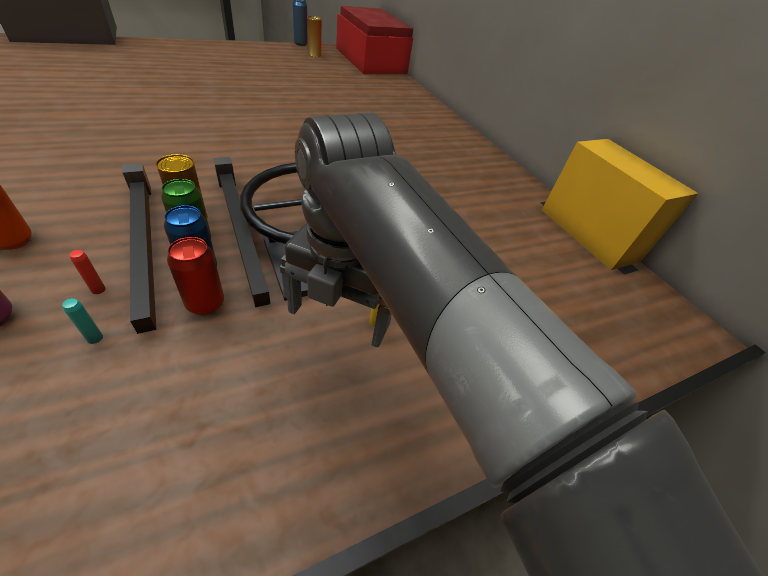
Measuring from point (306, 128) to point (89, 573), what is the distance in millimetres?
469

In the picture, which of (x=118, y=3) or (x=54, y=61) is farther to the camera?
(x=118, y=3)

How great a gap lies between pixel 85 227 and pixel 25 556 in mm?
535

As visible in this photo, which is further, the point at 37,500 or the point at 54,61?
the point at 54,61

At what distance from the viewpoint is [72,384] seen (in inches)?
19.20

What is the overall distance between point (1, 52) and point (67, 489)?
59.00 inches

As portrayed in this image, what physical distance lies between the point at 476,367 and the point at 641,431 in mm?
65

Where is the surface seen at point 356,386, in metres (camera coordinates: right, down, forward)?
(-0.040, 0.143, 0.540)

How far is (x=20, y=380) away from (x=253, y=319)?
11.57 inches

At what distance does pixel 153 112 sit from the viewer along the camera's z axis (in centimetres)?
103.3

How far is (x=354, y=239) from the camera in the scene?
252 mm

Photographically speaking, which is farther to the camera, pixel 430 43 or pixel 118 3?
pixel 118 3

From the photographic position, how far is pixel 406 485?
1.499 feet

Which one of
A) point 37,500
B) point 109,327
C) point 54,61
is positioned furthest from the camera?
point 54,61

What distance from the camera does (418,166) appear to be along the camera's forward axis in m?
1.021

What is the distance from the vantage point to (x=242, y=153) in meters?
0.945

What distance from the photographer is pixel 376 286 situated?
239 millimetres

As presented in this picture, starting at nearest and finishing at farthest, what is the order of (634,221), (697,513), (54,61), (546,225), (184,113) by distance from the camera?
1. (697,513)
2. (634,221)
3. (546,225)
4. (184,113)
5. (54,61)

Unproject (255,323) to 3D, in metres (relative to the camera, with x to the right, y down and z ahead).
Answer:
(-0.204, 0.056, 0.592)

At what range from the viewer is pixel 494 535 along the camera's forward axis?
1.201 m

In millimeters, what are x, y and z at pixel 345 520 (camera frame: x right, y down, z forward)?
(-44, 264, 423)

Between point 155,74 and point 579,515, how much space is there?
156.1cm

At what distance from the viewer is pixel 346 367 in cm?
55.9
